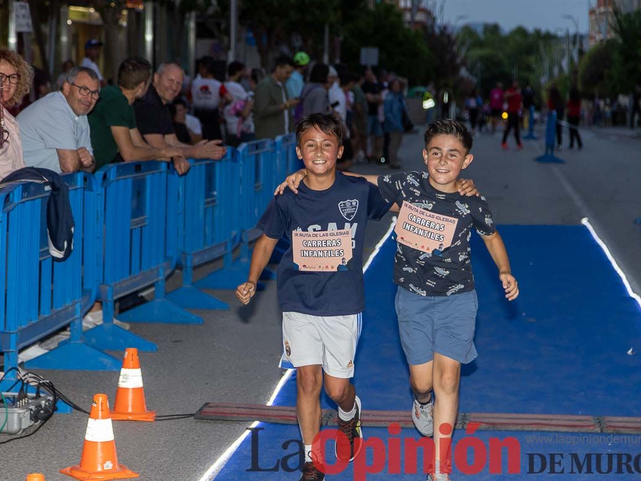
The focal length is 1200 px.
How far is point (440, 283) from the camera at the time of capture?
18.9 feet

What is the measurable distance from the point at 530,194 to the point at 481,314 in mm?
11023

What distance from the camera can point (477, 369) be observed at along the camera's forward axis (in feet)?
26.2

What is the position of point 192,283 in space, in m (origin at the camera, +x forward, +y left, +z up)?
(10.70, 1.15, -0.38)

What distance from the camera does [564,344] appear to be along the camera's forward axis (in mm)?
8788

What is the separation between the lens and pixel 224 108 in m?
18.6

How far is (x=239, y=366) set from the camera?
26.8 feet

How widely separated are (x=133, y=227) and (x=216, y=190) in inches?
80.2

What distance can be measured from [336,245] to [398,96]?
20.1 metres

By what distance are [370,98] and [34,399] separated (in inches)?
808

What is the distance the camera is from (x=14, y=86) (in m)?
7.67

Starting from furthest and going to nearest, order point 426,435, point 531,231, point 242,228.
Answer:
point 531,231, point 242,228, point 426,435

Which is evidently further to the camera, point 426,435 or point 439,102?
point 439,102

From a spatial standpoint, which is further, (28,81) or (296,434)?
(28,81)

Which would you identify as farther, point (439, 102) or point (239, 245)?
point (439, 102)

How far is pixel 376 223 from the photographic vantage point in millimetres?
16443

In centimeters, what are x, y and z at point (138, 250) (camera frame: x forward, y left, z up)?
(898, 136, -7)

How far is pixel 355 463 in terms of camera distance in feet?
19.4

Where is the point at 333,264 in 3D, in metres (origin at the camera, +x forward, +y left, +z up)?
(5.64, -0.06, -0.11)

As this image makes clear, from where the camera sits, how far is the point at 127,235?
868 cm

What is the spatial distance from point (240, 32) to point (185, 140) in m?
30.1

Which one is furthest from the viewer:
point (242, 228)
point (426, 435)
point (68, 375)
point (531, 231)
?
point (531, 231)

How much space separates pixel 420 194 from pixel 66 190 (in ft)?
8.25
